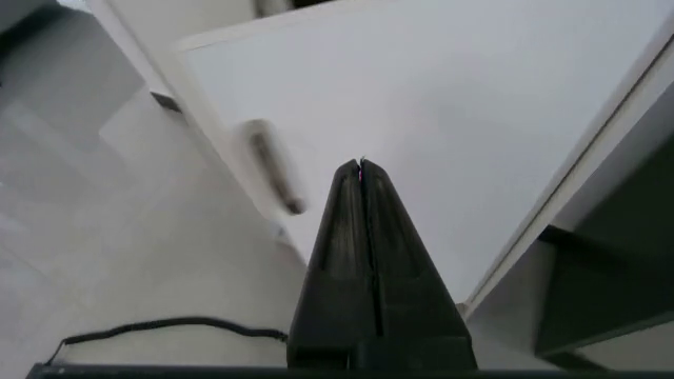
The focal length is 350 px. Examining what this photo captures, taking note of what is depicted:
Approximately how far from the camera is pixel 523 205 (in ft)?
1.325

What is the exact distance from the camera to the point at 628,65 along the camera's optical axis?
0.244 m

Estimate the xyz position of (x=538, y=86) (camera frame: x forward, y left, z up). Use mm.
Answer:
(276, -165, 82)

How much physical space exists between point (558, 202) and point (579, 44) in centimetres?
18.4

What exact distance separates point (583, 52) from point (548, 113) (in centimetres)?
5.9

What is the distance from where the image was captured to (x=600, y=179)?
732 millimetres

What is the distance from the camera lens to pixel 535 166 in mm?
347

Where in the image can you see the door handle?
(272,167)

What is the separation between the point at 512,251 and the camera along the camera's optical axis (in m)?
0.496

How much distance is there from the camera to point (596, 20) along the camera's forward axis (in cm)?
22.7

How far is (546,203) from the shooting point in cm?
38.6

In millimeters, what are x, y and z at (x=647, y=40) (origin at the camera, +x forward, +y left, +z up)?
(227, -209, 98)

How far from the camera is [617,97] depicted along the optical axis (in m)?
0.257

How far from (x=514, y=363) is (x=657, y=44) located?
2.530 ft

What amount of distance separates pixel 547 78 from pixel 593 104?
4.6 cm
